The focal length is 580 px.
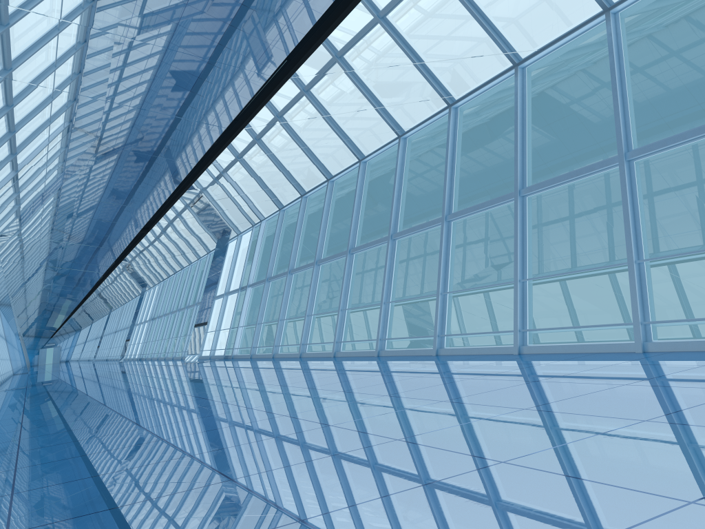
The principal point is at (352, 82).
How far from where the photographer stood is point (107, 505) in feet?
9.30

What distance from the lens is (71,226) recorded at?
15.6m

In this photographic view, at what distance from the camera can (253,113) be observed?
8.48 meters

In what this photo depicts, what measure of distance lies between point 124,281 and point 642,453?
30.4 meters

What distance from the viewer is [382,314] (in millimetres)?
11589

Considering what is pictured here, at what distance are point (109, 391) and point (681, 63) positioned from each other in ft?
193

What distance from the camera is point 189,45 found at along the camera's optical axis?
6.60 metres

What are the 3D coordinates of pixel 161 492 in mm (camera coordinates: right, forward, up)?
(-965, 2945, -2071)

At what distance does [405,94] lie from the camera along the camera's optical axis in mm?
9841

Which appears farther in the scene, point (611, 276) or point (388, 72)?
point (611, 276)

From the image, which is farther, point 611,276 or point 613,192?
point 613,192

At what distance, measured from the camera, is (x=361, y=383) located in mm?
6833

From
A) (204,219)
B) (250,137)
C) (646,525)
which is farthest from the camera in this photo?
(204,219)

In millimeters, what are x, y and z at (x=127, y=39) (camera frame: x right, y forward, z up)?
(-2530, 6559, 486)

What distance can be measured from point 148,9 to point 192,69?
129 cm

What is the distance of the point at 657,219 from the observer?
51.2 meters

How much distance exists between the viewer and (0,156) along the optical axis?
10590mm

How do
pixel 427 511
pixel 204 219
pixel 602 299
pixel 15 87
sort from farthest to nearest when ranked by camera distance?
pixel 602 299
pixel 204 219
pixel 15 87
pixel 427 511

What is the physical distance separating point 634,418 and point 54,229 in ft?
53.3

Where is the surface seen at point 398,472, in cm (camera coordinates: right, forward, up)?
(22, 276, -184)

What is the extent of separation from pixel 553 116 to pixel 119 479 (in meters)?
53.3

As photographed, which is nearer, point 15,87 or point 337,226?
point 15,87

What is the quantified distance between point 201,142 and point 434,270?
3356 cm
